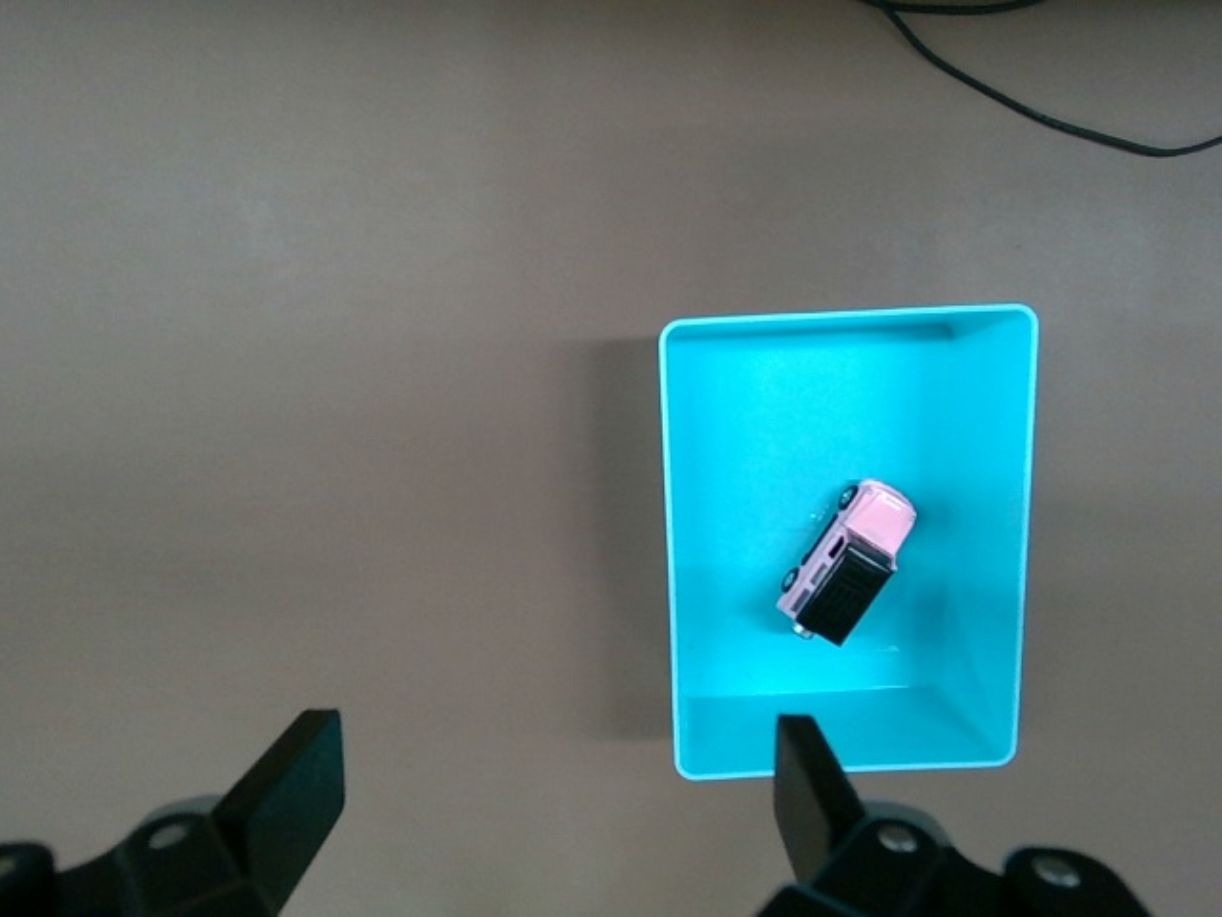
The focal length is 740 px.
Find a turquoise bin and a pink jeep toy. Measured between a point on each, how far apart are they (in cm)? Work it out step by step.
Turquoise bin: pixel (787, 409), depth: about 57.8 cm
Pink jeep toy: pixel (846, 568), depth: about 54.0 cm
Gap in the image plane: about 12.4 cm
Depth gap = 57.8 - 54.0 = 3.8 cm
Straight-line distance = sqrt(gap in the image plane^2 + depth gap^2) = sqrt(12.4^2 + 3.8^2) = 13.0 cm
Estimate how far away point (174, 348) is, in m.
0.573
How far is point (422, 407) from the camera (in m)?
0.579
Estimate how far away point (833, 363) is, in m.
0.573
